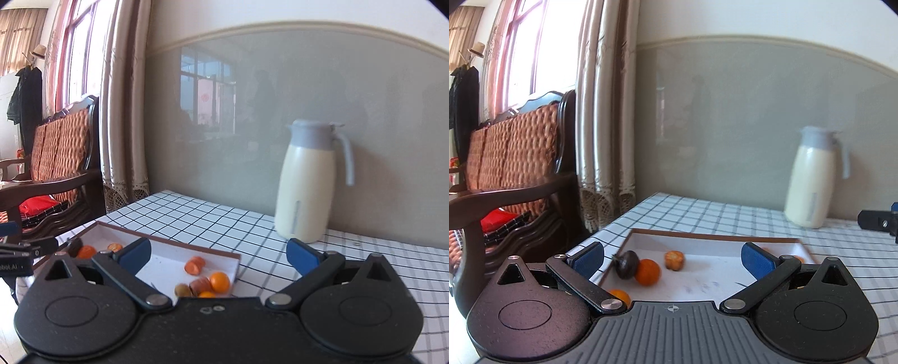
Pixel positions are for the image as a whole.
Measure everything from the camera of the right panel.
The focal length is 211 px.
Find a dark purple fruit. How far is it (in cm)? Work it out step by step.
Pixel: (627, 265)
Edge pixels: (623, 252), (630, 279)
Span in the image = sqrt((630 - 623)^2 + (279 - 252)^2) = 28 px
Physical span: about 4.0 cm
Distance = focal length * physical span / span in the image = 211 * 4.0 / 28 = 30.1 cm
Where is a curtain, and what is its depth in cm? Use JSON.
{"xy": [603, 112], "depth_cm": 61.4}
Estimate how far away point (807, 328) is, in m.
0.042
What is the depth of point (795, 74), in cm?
50.1
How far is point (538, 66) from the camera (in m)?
1.008
